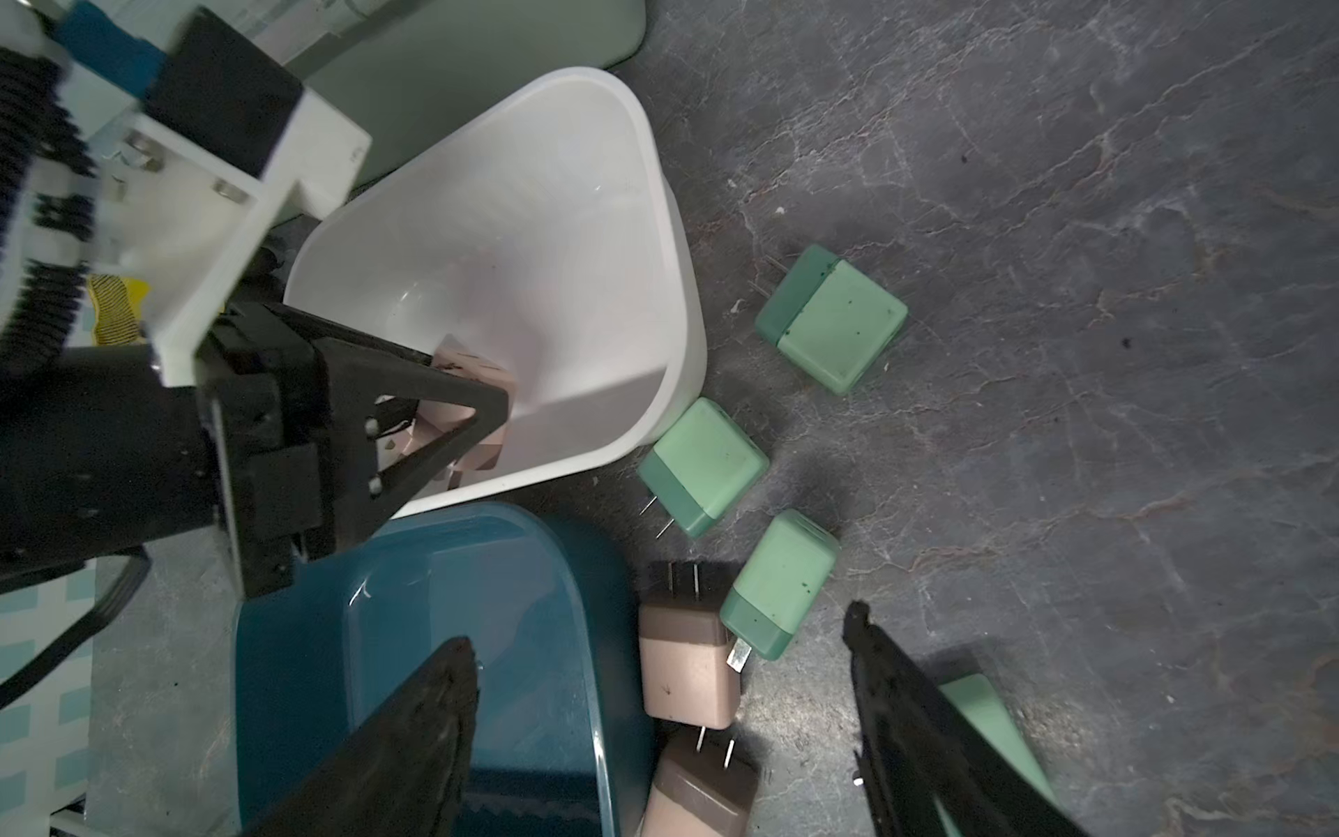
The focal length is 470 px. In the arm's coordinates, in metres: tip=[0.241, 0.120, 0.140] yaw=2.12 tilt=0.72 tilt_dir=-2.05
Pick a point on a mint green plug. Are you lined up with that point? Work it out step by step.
Mint green plug: pixel (830, 318)
Spot straight below the gripper: (762, 586)
Offset right in the image ≈ 0.028 m
Offset up in the image ≈ 0.097 m
Image right, in the arm's axes = (cos(yaw), sin(yaw)) = (cos(2.12), sin(2.12)) = (-0.522, 0.853)
Image up, in the arm's axes = (-sin(yaw), cos(yaw)) = (-0.853, -0.522)
Move = offset right × image right + offset up × image up = 0.028 × (-0.522, 0.853) + 0.097 × (-0.853, -0.522) = (-0.097, -0.027) m
New position = tip + move = (0.241, 0.120) + (-0.097, -0.027) = (0.144, 0.093) m
Length of the move = √((-0.097)² + (-0.027)²) = 0.101 m
Lined up (within 0.02 m)? 0.101 ≥ 0.02, so no
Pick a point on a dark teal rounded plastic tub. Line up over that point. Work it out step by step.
Dark teal rounded plastic tub: pixel (481, 570)
Spot straight below the gripper: (762, 586)
Offset right in the image ≈ -0.179 m
Offset up in the image ≈ -0.015 m (as if seen from straight overhead; perspective puts the point's pixel above the landing spot)
Image right, in the arm's axes = (cos(yaw), sin(yaw)) = (cos(2.12), sin(2.12)) = (-0.522, 0.853)
Image up, in the arm's axes = (-sin(yaw), cos(yaw)) = (-0.853, -0.522)
Move = offset right × image right + offset up × image up = -0.179 × (-0.522, 0.853) + (-0.015) × (-0.853, -0.522) = (0.106, -0.145) m
New position = tip + move = (0.241, 0.120) + (0.106, -0.145) = (0.347, -0.025) m
Length of the move = √(0.106² + (-0.145)²) = 0.180 m
Lined up to begin with (within 0.02 m)? 0.180 ≥ 0.02, so no
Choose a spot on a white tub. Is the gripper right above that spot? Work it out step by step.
White tub: pixel (518, 245)
Spot straight below the gripper: (762, 586)
Offset right in the image ≈ -0.155 m
Offset up in the image ≈ 0.171 m
Image right, in the arm's axes = (cos(yaw), sin(yaw)) = (cos(2.12), sin(2.12)) = (-0.522, 0.853)
Image up, in the arm's axes = (-sin(yaw), cos(yaw)) = (-0.853, -0.522)
Move = offset right × image right + offset up × image up = -0.155 × (-0.522, 0.853) + 0.171 × (-0.853, -0.522) = (-0.065, -0.221) m
New position = tip + move = (0.241, 0.120) + (-0.065, -0.221) = (0.176, -0.101) m
Length of the move = √((-0.065)² + (-0.221)²) = 0.230 m
Lined up (within 0.02 m)? 0.230 ≥ 0.02, so no
